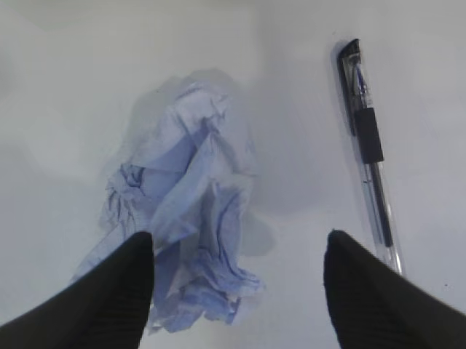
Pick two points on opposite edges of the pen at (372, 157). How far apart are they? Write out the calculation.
Physical span ≈ 1.1 cm
Edge pixels: (362, 160), (383, 155)
Apparent span = √((383 − 362)² + (160 − 155)²) = 22 px
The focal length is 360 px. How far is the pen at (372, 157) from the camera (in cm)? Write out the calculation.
Depth = focal length × physical span / apparent span = 360 × 1.1 / 22 = 18.0 cm
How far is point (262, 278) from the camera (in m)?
0.189
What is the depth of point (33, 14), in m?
0.182
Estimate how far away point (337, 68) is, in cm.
20.2
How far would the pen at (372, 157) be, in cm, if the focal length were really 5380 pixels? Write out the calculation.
Depth = focal length × physical span / apparent span = 5380 × 1.1 / 22 = 269.0 cm
